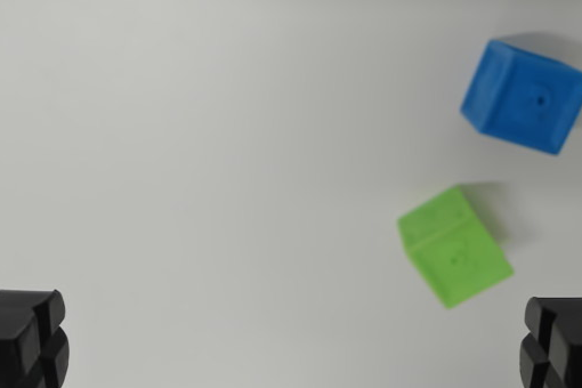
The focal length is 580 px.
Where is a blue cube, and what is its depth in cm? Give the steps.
Location: (526, 95)
Endpoints: (473, 78), (575, 119)
Span in pixels = sqrt((575 - 473)**2 + (119 - 78)**2) = 110 px
Real span ~ 7.2 cm
Distance = focal length * real span / span in pixels = 580 * 7.2 / 110 = 38.0 cm
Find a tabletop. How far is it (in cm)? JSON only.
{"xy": [184, 87], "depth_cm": 42.1}
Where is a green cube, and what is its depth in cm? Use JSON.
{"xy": [454, 247], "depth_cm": 39.9}
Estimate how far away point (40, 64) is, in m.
0.420
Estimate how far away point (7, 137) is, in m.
0.438
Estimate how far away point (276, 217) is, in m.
0.450
